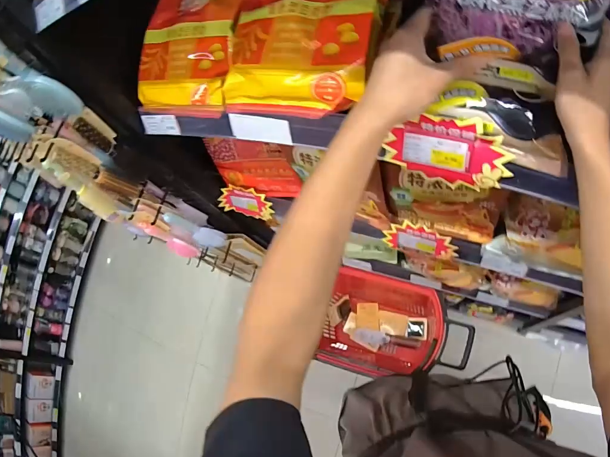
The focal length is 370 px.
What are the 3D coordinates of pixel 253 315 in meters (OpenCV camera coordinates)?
(-0.046, 0.072, 0.309)

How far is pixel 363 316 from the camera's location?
1.426 meters

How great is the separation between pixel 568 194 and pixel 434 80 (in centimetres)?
20.3

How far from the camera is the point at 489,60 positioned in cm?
31.0

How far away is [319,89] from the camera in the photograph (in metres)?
0.415

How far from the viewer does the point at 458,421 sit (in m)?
0.393

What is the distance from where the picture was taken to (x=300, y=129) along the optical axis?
46.9 cm

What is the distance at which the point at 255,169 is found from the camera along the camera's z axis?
0.804m

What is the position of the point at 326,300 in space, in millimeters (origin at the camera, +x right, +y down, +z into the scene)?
(18, 63, 325)

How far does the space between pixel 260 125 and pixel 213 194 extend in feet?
1.364

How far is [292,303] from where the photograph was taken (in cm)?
30.7

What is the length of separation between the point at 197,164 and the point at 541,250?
2.294 feet

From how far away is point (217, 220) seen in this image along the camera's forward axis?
986mm

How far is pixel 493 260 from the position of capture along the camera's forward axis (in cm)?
64.0

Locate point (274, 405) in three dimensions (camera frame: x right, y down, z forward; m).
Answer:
(-0.031, 0.140, 0.277)
